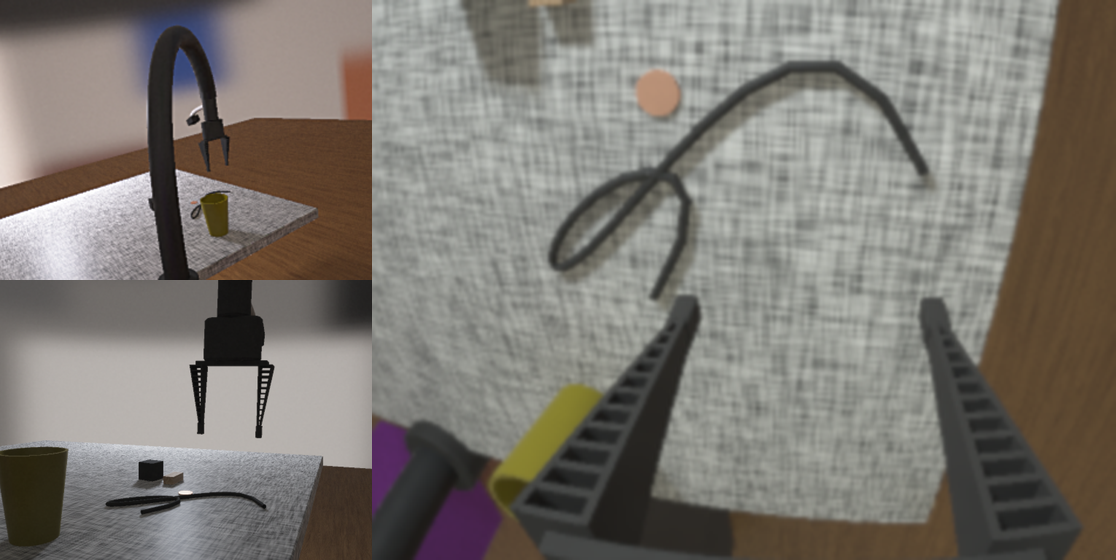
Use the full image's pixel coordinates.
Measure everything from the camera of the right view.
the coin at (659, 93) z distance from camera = 10 in.
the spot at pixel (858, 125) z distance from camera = 10 in.
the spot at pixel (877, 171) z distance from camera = 10 in.
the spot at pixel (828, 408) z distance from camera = 14 in.
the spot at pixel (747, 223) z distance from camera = 11 in.
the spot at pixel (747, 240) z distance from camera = 12 in.
